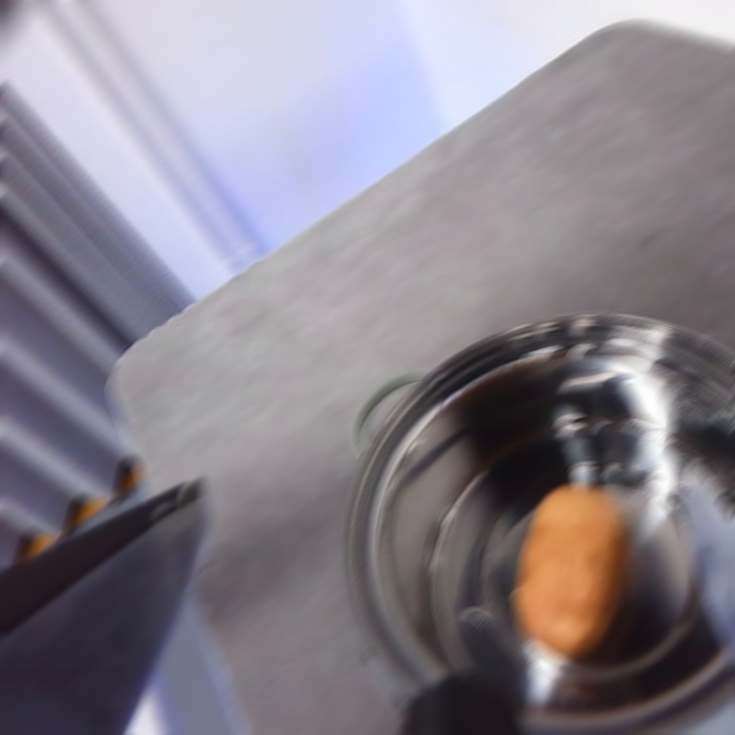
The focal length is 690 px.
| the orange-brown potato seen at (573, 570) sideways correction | Right: 6.4 cm |
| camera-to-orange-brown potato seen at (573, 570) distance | 35.9 cm |
